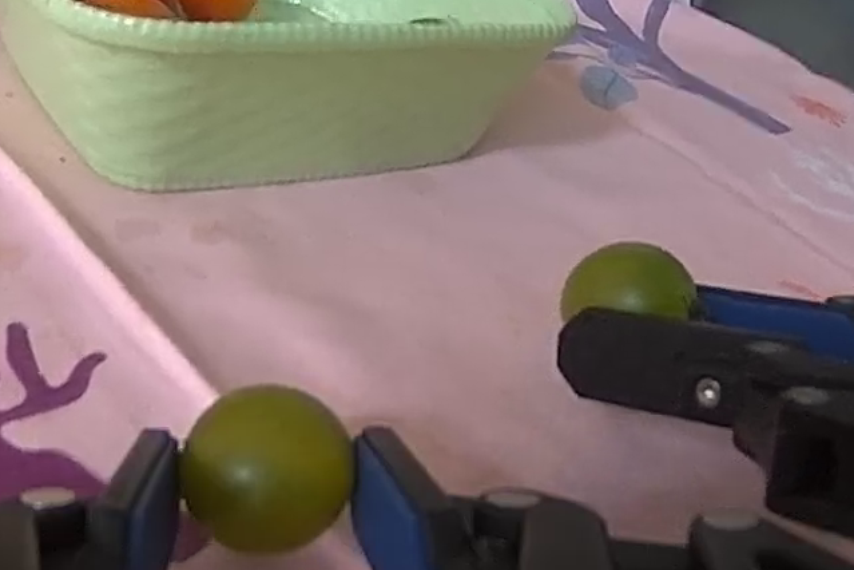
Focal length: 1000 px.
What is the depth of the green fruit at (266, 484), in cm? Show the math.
True size: about 2.6 cm
Opposite edges: (266, 384), (266, 555)
Size in the image = 555 - 384 = 171 px
Depth = focal length * true size / size in the image = 1000 * 2.6 / 171 = 15.2 cm
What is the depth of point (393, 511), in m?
0.12
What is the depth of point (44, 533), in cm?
10.2
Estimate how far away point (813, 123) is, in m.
0.43
